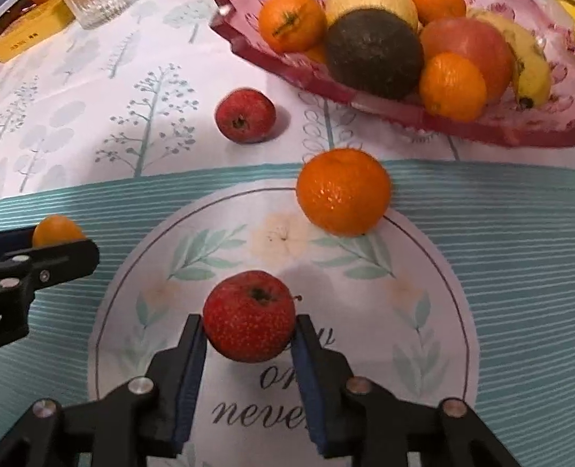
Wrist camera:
What's the range from the camera to the point at (354, 200), in cm?

Approximately 13.9 centimeters.

What's the range from the camera to the point at (243, 250), in cm?

Approximately 17.0 centimeters.

What's the range from the camera to the point at (5, 364), in cm?

Approximately 14.8 centimeters.

What's the range from the camera to the point at (427, 182), in cm?

Approximately 17.8 centimeters.

What's the range from the camera to the point at (148, 34), in cm?

Approximately 29.1 centimeters.

What's the range from the camera to the point at (309, 139), in cm?

Approximately 19.9 centimeters.

Depth reading at the point at (460, 239), in cm?

Approximately 16.2 centimeters.

